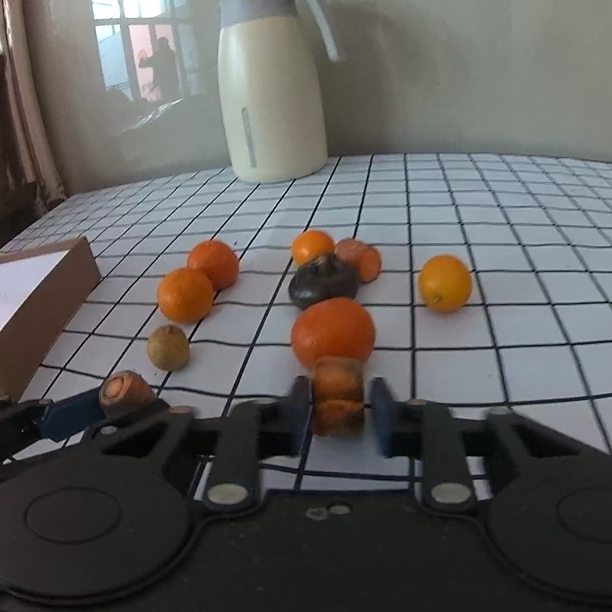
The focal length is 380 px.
**The small round orange fruit near (x=444, y=279) wider than 0.8 in?**
Yes

**Judging by the photo, is the cream thermos jug more to the left or more to the right than the small round orange fruit near (x=444, y=279)?**
Left

**Would the brown cardboard box near (x=59, y=300) have to shift to the right or to the left to be centred horizontally in the shot?**
Right

